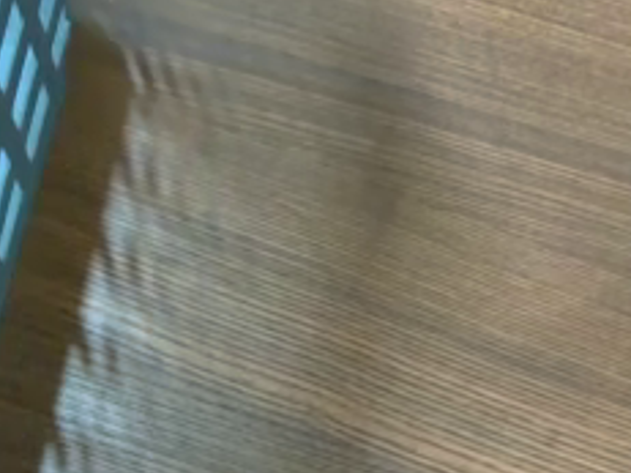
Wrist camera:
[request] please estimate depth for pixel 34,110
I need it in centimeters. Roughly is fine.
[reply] ~32 cm
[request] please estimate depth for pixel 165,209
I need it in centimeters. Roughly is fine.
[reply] ~36 cm
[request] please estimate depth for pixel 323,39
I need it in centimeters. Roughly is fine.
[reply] ~39 cm
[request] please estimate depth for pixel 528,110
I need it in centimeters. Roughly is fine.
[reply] ~37 cm
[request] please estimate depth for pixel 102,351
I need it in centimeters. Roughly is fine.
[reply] ~34 cm
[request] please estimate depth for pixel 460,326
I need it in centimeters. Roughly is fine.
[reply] ~34 cm
